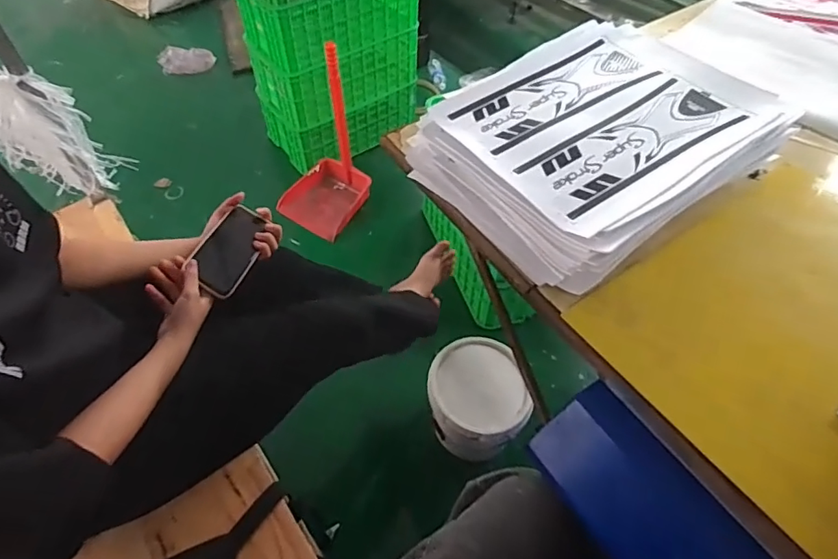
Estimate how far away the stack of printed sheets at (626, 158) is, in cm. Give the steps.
Edge pixels: (531, 281), (779, 98)
Physical size: about 37.5 cm
Size in the image = sqrt((779 - 531)^2 + (281 - 98)^2) = 308 px
Focal length: about 510 px
Distance = focal length * physical size / size in the image = 510 * 37.5 / 308 = 62.1 cm
